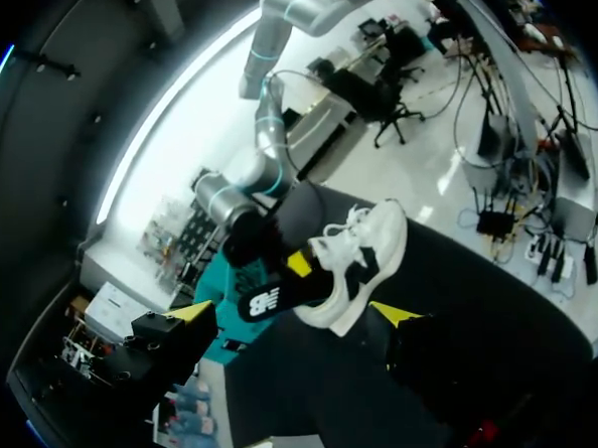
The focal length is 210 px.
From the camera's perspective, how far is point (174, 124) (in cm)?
257.1

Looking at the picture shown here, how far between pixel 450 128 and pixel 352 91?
94.2 cm

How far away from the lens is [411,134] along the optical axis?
1.78 metres

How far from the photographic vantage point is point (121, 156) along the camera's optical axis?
6.771 ft

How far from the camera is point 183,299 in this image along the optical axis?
3.31 meters

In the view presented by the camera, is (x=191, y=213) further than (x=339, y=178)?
Yes

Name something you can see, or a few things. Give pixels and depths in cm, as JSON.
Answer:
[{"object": "shoe", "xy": [361, 264], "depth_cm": 34.9}]

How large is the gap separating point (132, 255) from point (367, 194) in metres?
3.90

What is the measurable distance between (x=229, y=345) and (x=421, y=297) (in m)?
0.54

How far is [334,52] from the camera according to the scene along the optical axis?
276.2cm

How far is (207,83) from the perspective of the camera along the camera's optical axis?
249.9 centimetres

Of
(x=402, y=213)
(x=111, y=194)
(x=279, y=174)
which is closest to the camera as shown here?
(x=402, y=213)

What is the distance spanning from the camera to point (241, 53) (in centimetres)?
245.7

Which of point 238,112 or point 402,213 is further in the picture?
point 238,112

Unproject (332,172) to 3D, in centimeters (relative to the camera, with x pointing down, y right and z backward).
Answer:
(-67.3, 44.5, -271.9)

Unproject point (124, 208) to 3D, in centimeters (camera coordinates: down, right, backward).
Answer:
(-25.8, -296.1, -271.3)

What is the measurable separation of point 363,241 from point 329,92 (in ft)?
9.08

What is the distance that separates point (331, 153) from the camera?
10.285ft
